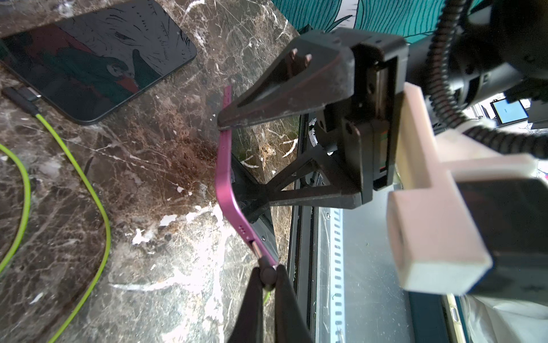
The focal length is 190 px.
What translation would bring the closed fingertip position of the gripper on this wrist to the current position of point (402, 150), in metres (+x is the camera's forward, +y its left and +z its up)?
(0.019, -0.079, 0.059)

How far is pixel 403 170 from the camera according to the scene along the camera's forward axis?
112 millimetres

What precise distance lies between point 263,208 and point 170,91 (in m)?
0.16

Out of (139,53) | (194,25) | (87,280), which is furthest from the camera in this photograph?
(194,25)

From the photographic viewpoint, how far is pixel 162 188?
7.10 inches

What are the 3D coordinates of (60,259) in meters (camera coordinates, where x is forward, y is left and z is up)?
(0.129, 0.141, -0.059)

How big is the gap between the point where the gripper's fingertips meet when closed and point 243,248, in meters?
0.13

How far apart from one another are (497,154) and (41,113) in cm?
27.4

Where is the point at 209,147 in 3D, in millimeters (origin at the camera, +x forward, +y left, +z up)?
(223, 69, 20)

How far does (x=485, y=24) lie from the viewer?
0.11 meters

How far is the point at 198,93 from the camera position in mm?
232

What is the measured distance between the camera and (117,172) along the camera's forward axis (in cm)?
16.1

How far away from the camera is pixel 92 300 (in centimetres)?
13.4

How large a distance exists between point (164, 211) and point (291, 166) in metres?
0.12

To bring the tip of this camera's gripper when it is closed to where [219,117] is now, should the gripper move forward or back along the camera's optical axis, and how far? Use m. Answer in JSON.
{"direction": "forward", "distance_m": 0.023}

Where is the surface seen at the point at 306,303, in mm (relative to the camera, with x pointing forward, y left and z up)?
(258, -50, -172)

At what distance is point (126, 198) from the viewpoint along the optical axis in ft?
0.53

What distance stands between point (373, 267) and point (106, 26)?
52.2 cm

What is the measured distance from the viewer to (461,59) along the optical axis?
0.12m

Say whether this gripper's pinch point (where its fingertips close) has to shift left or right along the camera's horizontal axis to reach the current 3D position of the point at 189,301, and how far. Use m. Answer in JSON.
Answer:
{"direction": "left", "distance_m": 0.071}

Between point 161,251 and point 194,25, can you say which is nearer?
point 161,251

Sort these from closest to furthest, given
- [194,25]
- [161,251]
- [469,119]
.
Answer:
[469,119] < [161,251] < [194,25]

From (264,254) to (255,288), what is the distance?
18mm

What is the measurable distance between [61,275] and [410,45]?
27.1cm

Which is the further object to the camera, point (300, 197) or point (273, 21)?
point (273, 21)

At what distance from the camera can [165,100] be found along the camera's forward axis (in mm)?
203
